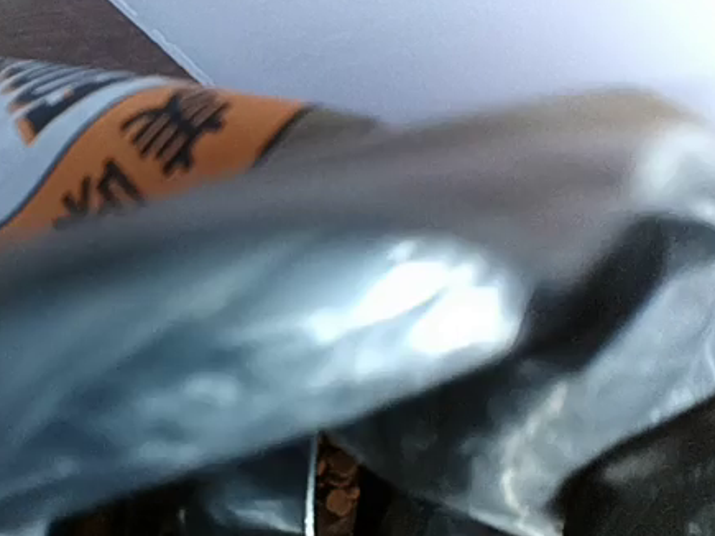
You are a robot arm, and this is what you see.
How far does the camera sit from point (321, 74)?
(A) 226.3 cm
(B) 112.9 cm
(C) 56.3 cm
(C) 56.3 cm
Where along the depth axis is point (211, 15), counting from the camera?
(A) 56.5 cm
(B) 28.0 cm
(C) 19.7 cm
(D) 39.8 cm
(A) 56.5 cm
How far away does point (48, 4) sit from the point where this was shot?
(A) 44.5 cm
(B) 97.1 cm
(A) 44.5 cm
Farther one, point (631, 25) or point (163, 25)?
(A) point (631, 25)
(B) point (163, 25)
(B) point (163, 25)
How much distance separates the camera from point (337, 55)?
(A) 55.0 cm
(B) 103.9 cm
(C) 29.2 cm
(A) 55.0 cm
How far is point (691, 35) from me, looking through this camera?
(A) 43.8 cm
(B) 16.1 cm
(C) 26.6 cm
(A) 43.8 cm
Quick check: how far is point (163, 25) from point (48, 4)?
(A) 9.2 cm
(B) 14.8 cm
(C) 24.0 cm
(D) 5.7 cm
(B) 14.8 cm
